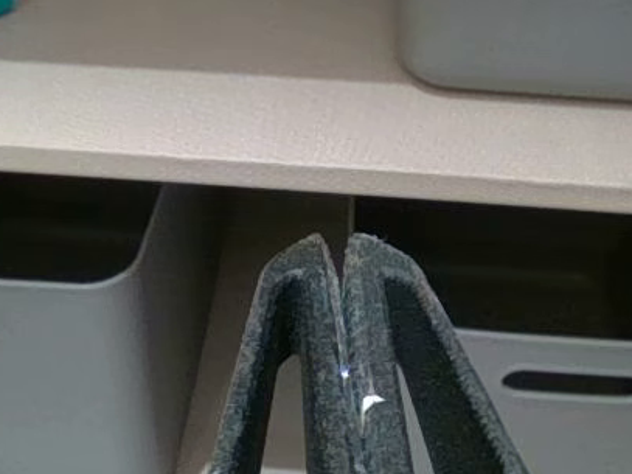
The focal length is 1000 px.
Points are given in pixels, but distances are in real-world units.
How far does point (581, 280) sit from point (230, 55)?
0.467m

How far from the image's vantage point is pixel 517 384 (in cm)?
58.3

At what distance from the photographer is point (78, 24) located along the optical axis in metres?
0.524

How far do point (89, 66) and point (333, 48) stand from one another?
123mm

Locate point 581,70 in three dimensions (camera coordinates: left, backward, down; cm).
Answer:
(-12.0, -47.1, -7.6)

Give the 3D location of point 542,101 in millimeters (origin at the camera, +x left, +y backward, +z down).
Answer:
(-106, -487, -64)

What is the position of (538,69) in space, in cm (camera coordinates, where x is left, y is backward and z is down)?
(-10.1, -47.1, -7.7)

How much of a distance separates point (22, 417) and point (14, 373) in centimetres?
5.1

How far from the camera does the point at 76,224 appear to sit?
2.855 feet

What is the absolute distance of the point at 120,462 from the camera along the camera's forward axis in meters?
0.669

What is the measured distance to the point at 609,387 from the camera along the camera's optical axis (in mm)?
582

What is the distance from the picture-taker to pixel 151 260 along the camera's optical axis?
1.895 ft

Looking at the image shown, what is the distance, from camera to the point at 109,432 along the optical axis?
2.101 ft

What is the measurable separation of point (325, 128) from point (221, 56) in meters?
0.076

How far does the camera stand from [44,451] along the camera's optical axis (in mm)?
662

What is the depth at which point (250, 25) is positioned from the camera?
529mm
